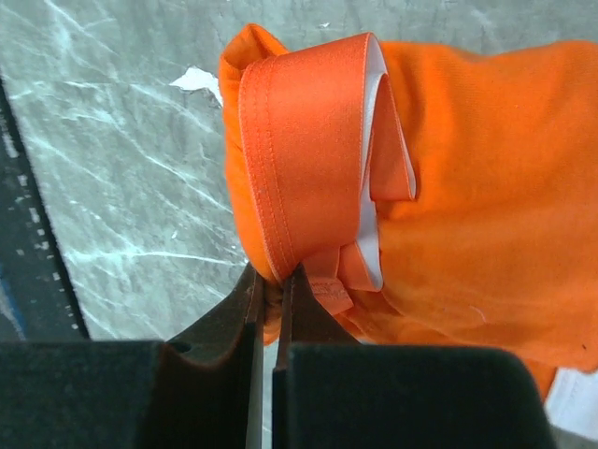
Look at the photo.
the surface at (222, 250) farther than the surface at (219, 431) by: 12.9 cm.
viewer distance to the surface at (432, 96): 10.9 cm.
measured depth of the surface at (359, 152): 10.0 cm.
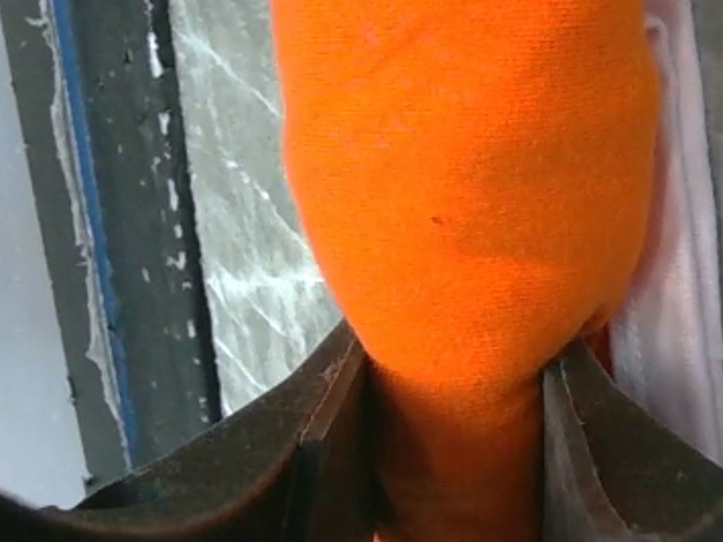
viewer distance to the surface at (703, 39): 12.0 cm.
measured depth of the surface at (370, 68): 10.6 cm.
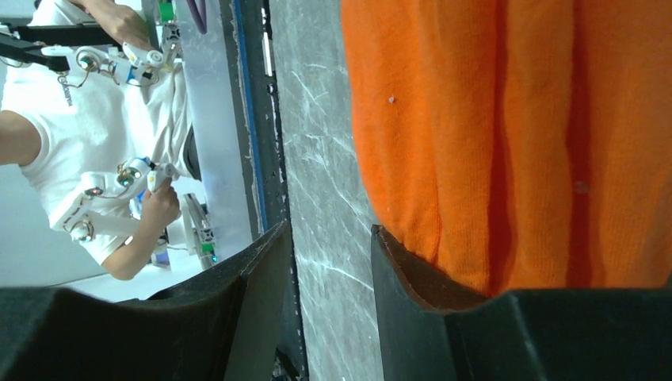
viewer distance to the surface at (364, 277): 18.6 cm.
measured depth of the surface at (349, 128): 17.3 cm.
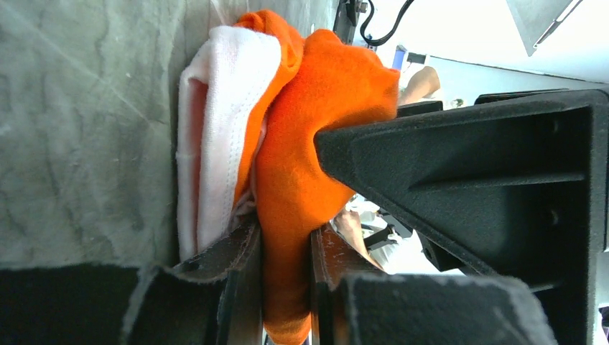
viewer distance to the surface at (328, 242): 9.6 cm.
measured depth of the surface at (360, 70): 10.3 cm.
